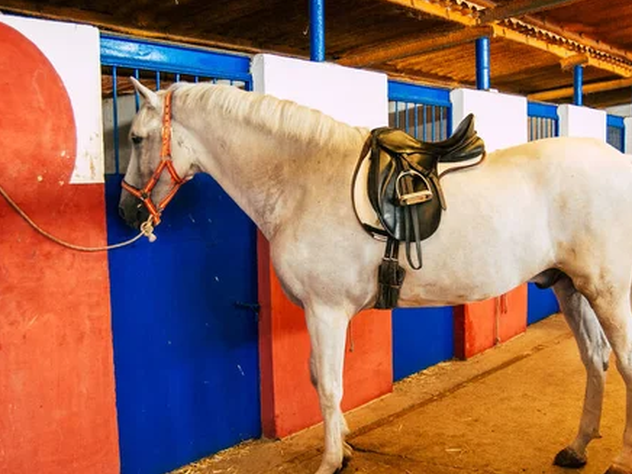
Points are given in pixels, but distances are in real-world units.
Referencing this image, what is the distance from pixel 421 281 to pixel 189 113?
3.96 ft

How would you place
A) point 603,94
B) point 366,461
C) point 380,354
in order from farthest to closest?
point 603,94
point 380,354
point 366,461

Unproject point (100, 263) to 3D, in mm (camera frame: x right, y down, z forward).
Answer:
(-869, 106, 2472)

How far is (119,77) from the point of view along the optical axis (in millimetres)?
5413

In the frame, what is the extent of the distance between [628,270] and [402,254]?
40.4 inches

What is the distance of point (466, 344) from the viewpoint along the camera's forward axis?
178 inches

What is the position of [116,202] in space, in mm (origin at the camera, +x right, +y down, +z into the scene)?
(-880, -154, 2702)

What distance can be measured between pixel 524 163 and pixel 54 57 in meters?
1.96

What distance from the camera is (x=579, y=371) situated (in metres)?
4.00

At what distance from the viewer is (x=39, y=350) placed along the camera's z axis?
2.30 m

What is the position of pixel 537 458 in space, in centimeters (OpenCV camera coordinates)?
(107, 107, 278)

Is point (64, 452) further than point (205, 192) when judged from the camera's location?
No

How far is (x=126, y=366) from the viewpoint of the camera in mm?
2736

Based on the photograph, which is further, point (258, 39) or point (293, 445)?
point (258, 39)

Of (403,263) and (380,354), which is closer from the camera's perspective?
(403,263)

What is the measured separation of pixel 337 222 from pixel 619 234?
4.10 ft

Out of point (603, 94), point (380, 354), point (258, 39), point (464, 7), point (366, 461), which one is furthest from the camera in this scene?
point (603, 94)

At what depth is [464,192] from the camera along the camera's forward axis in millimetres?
2496

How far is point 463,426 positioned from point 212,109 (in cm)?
214

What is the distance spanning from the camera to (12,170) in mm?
2213

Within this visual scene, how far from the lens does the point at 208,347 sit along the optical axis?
3059mm

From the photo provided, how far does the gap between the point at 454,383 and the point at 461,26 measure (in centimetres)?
341

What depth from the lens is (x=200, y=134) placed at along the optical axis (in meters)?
2.55
